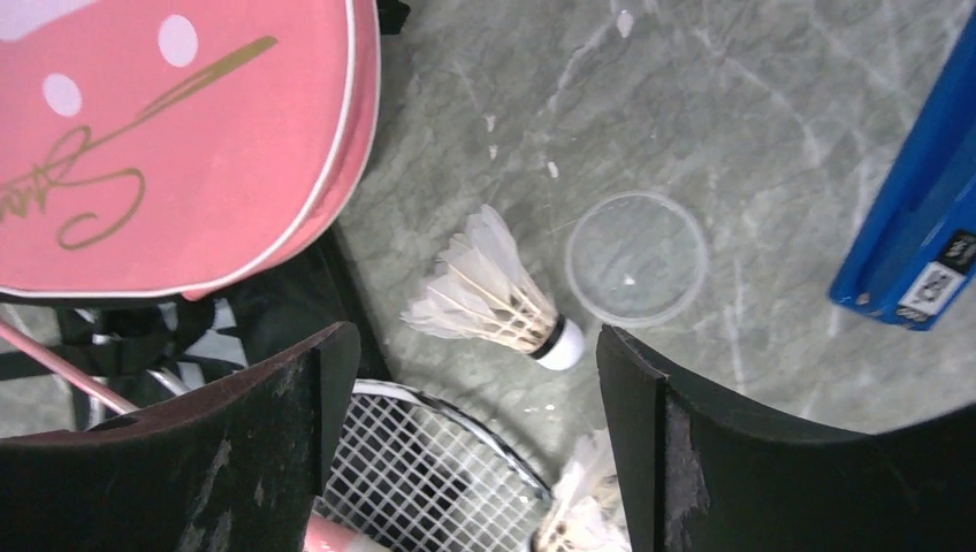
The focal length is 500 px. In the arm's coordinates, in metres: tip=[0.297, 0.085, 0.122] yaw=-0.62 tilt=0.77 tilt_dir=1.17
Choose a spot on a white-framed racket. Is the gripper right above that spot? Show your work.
White-framed racket: at (427, 461)
Where the gripper would land: (520, 295)
Error right in the image ≈ -0.058 m
Error up in the image ≈ -0.100 m
Image right, in the arm's axes = (cos(yaw), sin(yaw)) = (cos(-0.62), sin(-0.62)) = (0.814, -0.581)
Image up, in the arm's axes = (-sin(yaw), cos(yaw)) = (0.581, 0.814)
Move = error right × image right + error up × image up = -0.058 × (0.814, -0.581) + (-0.100) × (0.581, 0.814) = (-0.105, -0.048) m
Goal = tip + move = (0.297, 0.085) + (-0.105, -0.048) = (0.192, 0.037) m
Length of the move = √((-0.105)² + (-0.048)²) = 0.115 m
Lined up (within 0.02 m)? 0.115 ≥ 0.02, so no
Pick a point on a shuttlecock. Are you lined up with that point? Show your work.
Shuttlecock: at (495, 293)
Where the gripper would land: (520, 295)
Error right in the image ≈ -0.009 m
Error up in the image ≈ 0.002 m
Image right, in the arm's axes = (cos(yaw), sin(yaw)) = (cos(-0.62), sin(-0.62)) = (0.814, -0.581)
Image up, in the arm's axes = (-sin(yaw), cos(yaw)) = (0.581, 0.814)
Move = error right × image right + error up × image up = -0.009 × (0.814, -0.581) + 0.002 × (0.581, 0.814) = (-0.006, 0.007) m
Goal = tip + move = (0.297, 0.085) + (-0.006, 0.007) = (0.291, 0.092) m
Length of the move = √((-0.006)² + 0.007²) = 0.009 m
Lined up (within 0.02 m)? 0.009 < 0.02, so yes
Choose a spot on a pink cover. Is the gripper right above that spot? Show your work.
Pink cover: at (174, 138)
Where the gripper would land: (520, 295)
Error right in the image ≈ -0.151 m
Error up in the image ≈ 0.070 m
Image right, in the arm's axes = (cos(yaw), sin(yaw)) = (cos(-0.62), sin(-0.62)) = (0.814, -0.581)
Image up, in the arm's axes = (-sin(yaw), cos(yaw)) = (0.581, 0.814)
Move = error right × image right + error up × image up = -0.151 × (0.814, -0.581) + 0.070 × (0.581, 0.814) = (-0.082, 0.145) m
Goal = tip + move = (0.297, 0.085) + (-0.082, 0.145) = (0.215, 0.230) m
Length of the move = √((-0.082)² + 0.145²) = 0.167 m
Lined up (within 0.02 m)? 0.167 ≥ 0.02, so no
